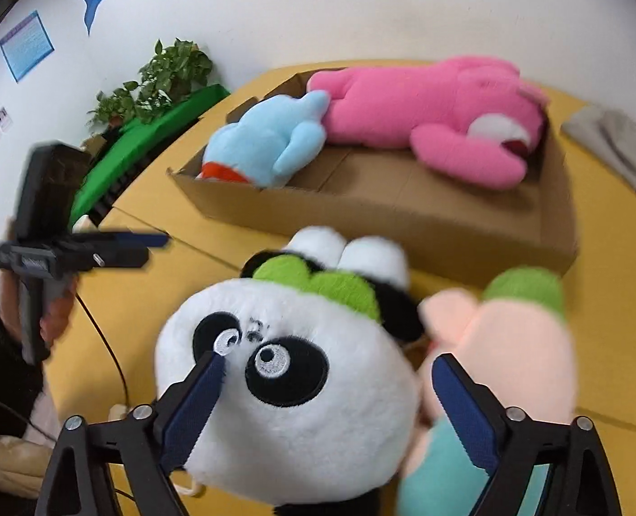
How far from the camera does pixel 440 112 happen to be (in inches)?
10.46

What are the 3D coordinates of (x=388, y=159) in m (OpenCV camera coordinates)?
(0.092, -0.132, 0.345)

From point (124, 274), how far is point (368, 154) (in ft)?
1.455

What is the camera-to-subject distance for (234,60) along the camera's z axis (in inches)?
36.89

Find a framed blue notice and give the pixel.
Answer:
(25, 43)

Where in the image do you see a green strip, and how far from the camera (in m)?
(151, 133), 0.959 m

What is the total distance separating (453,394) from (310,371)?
0.202ft

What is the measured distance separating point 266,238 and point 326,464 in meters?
0.261

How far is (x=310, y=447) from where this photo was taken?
100 millimetres

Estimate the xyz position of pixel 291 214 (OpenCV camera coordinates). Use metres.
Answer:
(-0.025, -0.042, 0.262)

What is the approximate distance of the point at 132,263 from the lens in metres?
0.234

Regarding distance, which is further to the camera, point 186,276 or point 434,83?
point 186,276

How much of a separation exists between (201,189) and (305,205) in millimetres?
153

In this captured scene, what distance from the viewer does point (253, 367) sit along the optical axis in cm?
11.8

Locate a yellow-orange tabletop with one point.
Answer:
(625, 245)

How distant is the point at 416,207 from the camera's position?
28.0 centimetres

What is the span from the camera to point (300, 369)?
0.379ft

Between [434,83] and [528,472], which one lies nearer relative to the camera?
[528,472]

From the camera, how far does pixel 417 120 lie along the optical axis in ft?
0.929

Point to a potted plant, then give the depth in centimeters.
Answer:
[156,83], 94.5 centimeters

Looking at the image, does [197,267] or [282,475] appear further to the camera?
[197,267]
